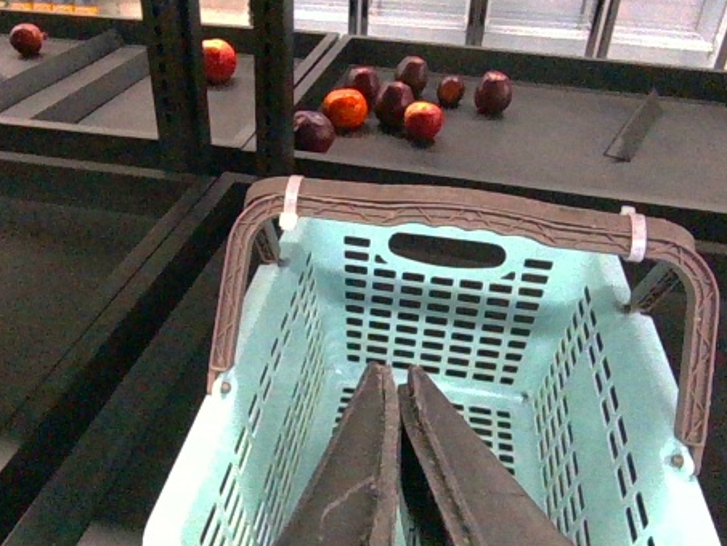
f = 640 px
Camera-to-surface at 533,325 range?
61.5 cm from the camera.

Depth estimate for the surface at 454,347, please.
Maybe 64.5 cm.

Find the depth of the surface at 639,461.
I'd say 40.1 cm.

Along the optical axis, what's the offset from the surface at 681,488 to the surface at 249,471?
6.7 cm, approximately.

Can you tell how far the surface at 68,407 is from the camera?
I'd say 56.2 cm.

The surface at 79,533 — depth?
Depth: 50.7 cm.

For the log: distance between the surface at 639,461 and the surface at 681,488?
I get 4.4 cm.

